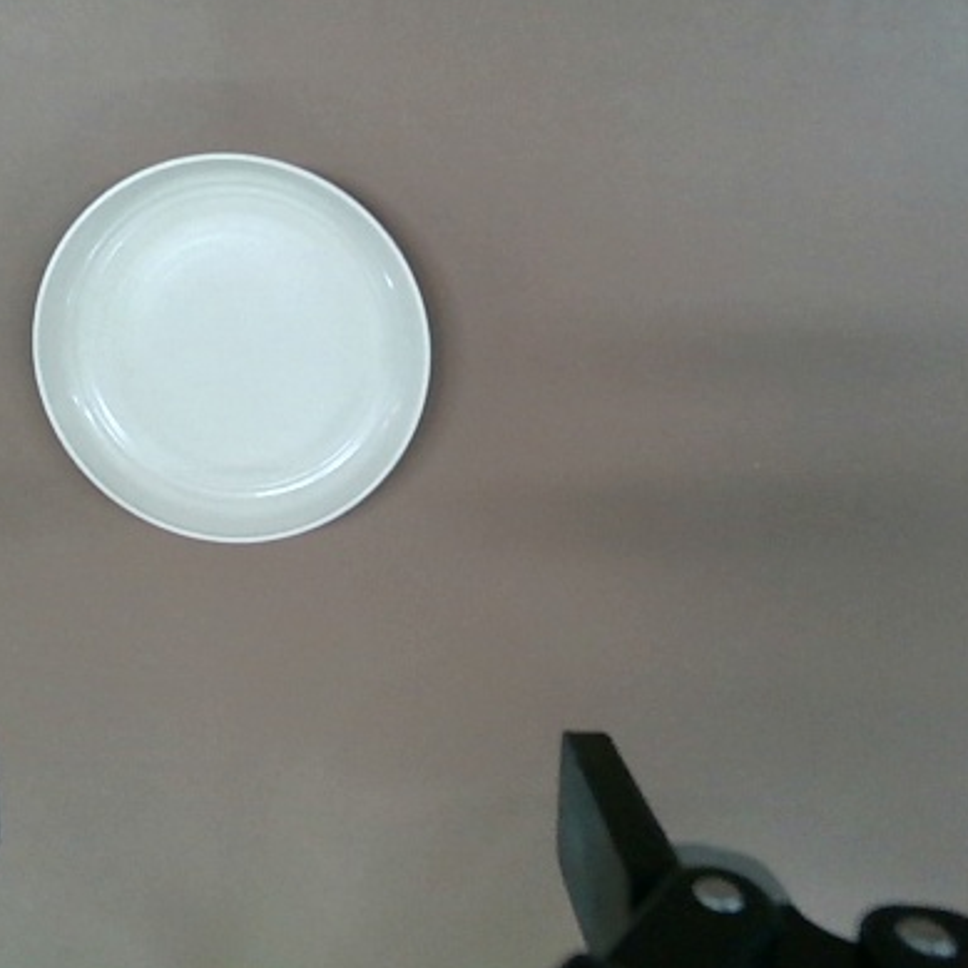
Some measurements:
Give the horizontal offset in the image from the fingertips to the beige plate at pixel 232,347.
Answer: Left by 0.047 m
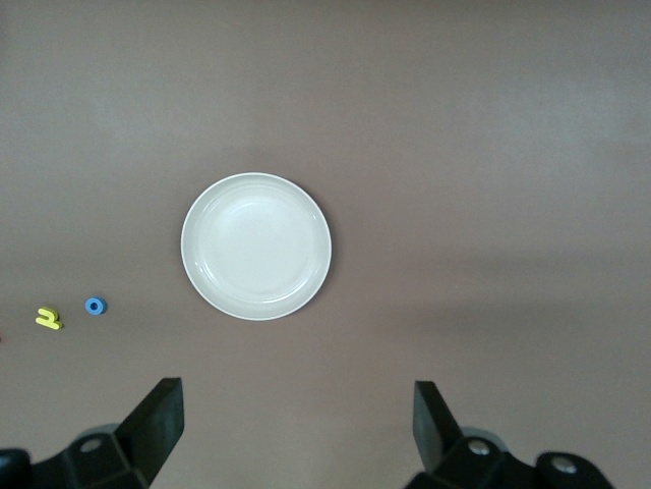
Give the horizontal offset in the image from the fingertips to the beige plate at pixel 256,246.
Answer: Left by 0.084 m
